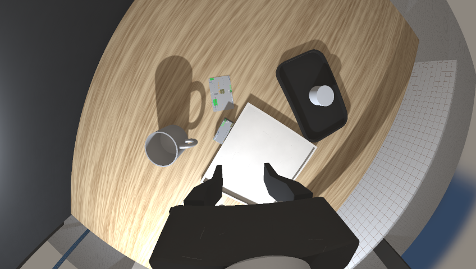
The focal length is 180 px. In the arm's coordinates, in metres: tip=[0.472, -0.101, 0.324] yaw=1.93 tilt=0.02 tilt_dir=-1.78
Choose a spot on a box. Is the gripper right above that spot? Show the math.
Box: pixel (223, 130)
Spot straight below the gripper: (237, 125)
Error right in the image ≈ -0.033 m
Error up in the image ≈ -0.009 m
Image right, in the arm's axes = (cos(yaw), sin(yaw)) = (cos(1.93), sin(1.93)) = (-0.352, 0.936)
Image up, in the arm's axes = (-sin(yaw), cos(yaw)) = (-0.936, -0.352)
Move = error right × image right + error up × image up = -0.033 × (-0.352, 0.936) + (-0.009) × (-0.936, -0.352) = (0.020, -0.028) m
Target = tip + move = (0.472, -0.101) + (0.020, -0.028) = (0.492, -0.129) m
Distance to move = √(0.020² + (-0.028)²) = 0.034 m
Lined up (within 0.02 m)? 0.034 ≥ 0.02, so no
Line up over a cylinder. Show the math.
Cylinder: pixel (321, 95)
Spot straight below the gripper: (237, 125)
Error right in the image ≈ 0.209 m
Error up in the image ≈ 0.076 m
Image right, in the arm's axes = (cos(yaw), sin(yaw)) = (cos(1.93), sin(1.93)) = (-0.352, 0.936)
Image up, in the arm's axes = (-sin(yaw), cos(yaw)) = (-0.936, -0.352)
Move = error right × image right + error up × image up = 0.209 × (-0.352, 0.936) + 0.076 × (-0.936, -0.352) = (-0.145, 0.169) m
Target = tip + move = (0.472, -0.101) + (-0.145, 0.169) = (0.327, 0.068) m
Distance to move = √((-0.145)² + 0.169²) = 0.223 m
Lined up before the move (within 0.02 m)? 0.223 ≥ 0.02, so no
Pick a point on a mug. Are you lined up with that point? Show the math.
Mug: pixel (165, 147)
Spot straight below the gripper: (237, 125)
Error right in the image ≈ -0.197 m
Error up in the image ≈ -0.053 m
Image right, in the arm's axes = (cos(yaw), sin(yaw)) = (cos(1.93), sin(1.93)) = (-0.352, 0.936)
Image up, in the arm's axes = (-sin(yaw), cos(yaw)) = (-0.936, -0.352)
Move = error right × image right + error up × image up = -0.197 × (-0.352, 0.936) + (-0.053) × (-0.936, -0.352) = (0.119, -0.166) m
Target = tip + move = (0.472, -0.101) + (0.119, -0.166) = (0.591, -0.267) m
Distance to move = √(0.119² + (-0.166)²) = 0.204 m
Lined up (within 0.02 m)? 0.204 ≥ 0.02, so no
